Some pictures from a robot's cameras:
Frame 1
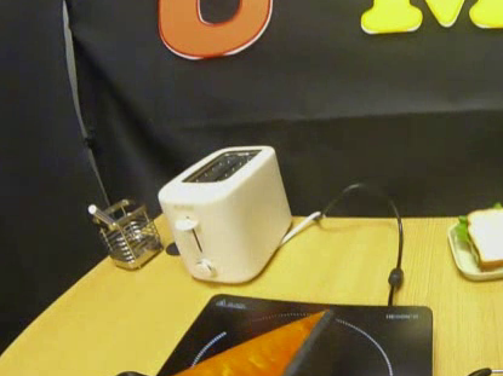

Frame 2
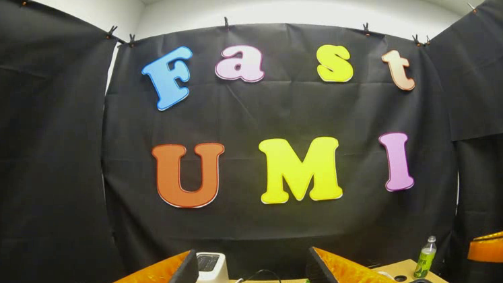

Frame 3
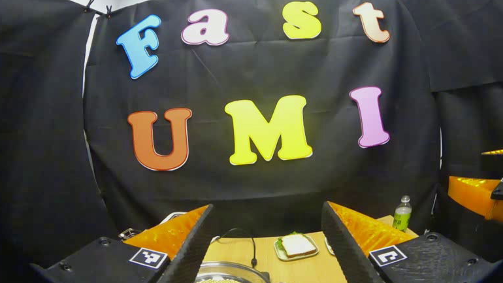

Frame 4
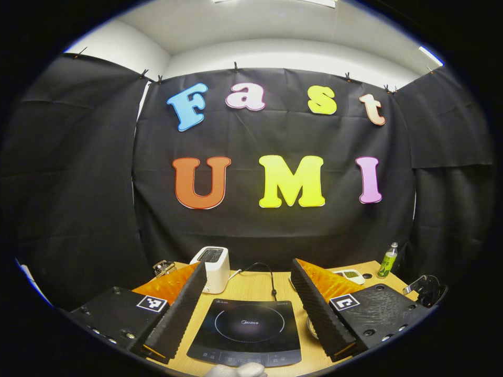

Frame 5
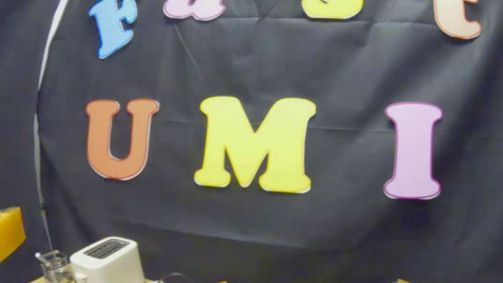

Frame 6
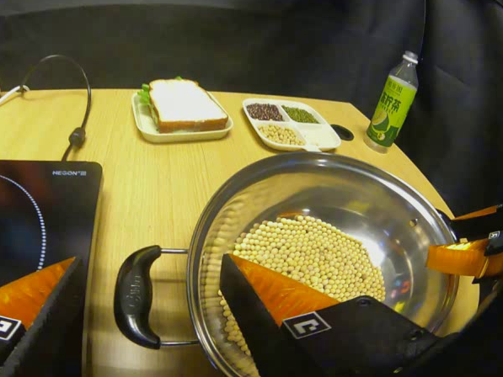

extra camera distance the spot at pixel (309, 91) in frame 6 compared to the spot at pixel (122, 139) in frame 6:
36 cm.
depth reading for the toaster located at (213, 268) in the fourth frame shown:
50 cm.
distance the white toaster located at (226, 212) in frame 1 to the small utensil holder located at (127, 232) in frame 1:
22 cm.
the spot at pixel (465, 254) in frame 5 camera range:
71 cm.
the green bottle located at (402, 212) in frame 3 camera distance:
52 cm.
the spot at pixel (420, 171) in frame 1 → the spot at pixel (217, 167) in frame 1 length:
37 cm.
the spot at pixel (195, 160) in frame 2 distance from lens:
84 cm.
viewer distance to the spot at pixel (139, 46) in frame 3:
80 cm.
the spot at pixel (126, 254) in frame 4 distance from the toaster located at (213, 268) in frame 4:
57 cm.
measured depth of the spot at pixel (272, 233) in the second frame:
77 cm.
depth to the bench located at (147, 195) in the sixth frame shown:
27 cm.
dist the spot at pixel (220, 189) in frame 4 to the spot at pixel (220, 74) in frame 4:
82 cm.
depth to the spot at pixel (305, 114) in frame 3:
82 cm.
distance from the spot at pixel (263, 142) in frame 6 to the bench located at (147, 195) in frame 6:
20 cm.
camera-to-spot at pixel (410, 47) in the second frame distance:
87 cm.
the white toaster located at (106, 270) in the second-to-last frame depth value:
68 cm.
